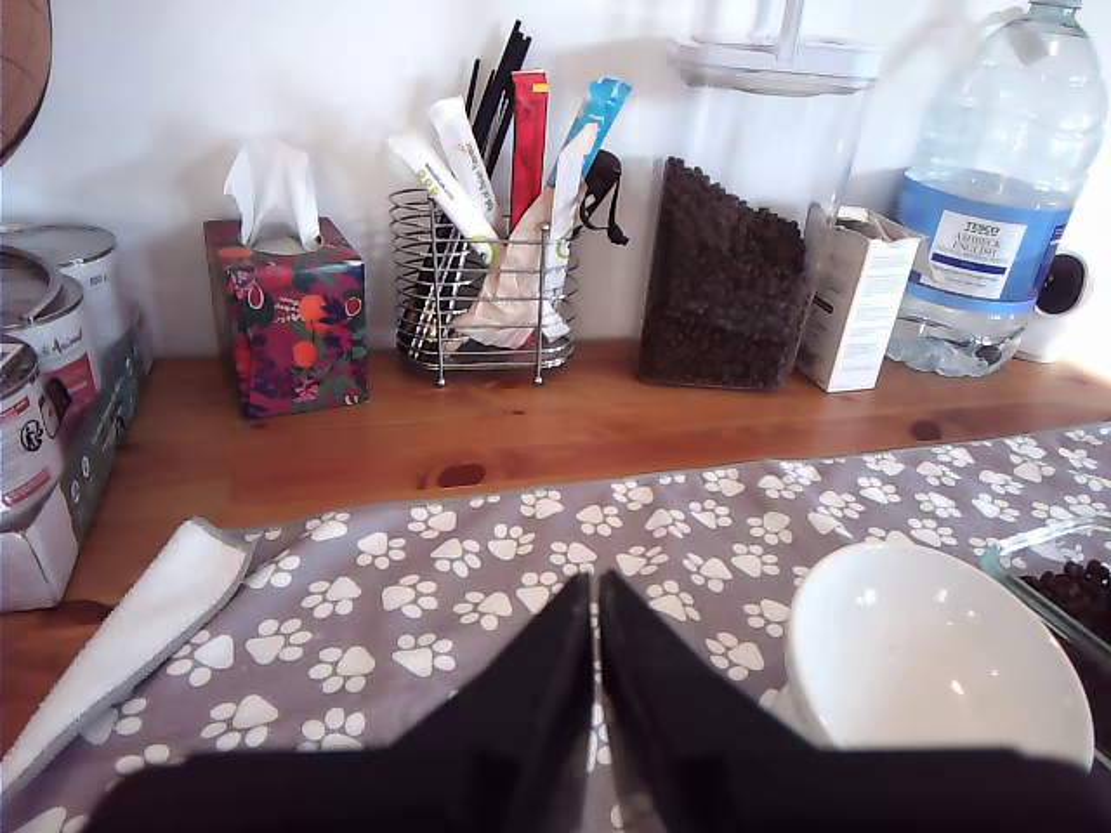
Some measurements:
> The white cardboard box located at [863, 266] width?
about 7.4 cm
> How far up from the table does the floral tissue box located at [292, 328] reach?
about 12.3 cm
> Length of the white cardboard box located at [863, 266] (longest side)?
about 16.0 cm
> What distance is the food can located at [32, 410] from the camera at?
about 40.3 cm
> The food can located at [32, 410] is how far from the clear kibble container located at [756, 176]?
about 61.2 cm
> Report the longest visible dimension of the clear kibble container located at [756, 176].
about 28.2 cm
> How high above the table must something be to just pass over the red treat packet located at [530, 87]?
about 25.1 cm
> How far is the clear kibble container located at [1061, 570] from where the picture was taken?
about 52.2 cm
